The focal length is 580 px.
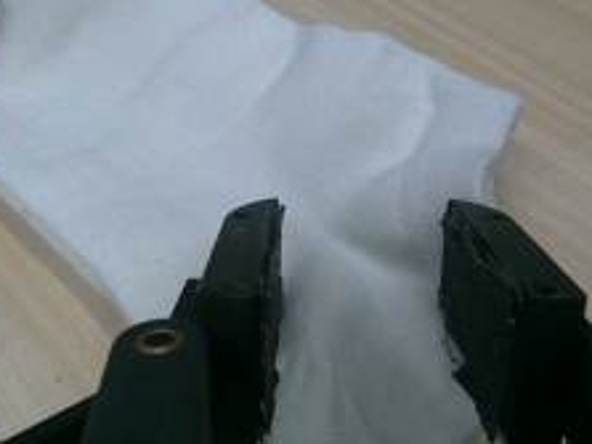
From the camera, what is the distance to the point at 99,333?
11.3 cm

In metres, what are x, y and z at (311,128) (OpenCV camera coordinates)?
(0.003, -0.020, 0.121)

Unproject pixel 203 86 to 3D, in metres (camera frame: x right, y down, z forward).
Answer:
(-0.022, -0.033, 0.139)

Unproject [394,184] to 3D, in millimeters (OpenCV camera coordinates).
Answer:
(18, -7, 103)

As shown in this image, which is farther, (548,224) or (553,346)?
(548,224)

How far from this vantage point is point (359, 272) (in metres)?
0.098

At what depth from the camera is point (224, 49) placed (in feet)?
0.477

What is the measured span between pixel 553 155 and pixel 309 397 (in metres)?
0.084

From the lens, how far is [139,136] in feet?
0.435

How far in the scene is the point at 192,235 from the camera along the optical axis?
109mm

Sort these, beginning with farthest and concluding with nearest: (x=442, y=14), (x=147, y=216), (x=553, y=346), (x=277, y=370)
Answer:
(x=442, y=14) → (x=147, y=216) → (x=277, y=370) → (x=553, y=346)

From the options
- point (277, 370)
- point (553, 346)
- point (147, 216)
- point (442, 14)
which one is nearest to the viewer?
point (553, 346)

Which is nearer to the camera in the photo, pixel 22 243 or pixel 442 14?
pixel 22 243

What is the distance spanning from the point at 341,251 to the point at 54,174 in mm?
66

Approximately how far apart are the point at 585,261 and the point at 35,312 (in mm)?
116

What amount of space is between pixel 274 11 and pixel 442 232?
0.279 feet

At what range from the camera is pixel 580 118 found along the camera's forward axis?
13.8cm

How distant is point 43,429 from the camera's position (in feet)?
0.203

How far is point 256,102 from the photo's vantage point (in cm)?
13.3

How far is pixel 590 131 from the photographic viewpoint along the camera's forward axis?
13.6 cm

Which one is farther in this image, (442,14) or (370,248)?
(442,14)

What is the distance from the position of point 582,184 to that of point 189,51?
0.328ft

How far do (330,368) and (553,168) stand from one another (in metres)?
0.076
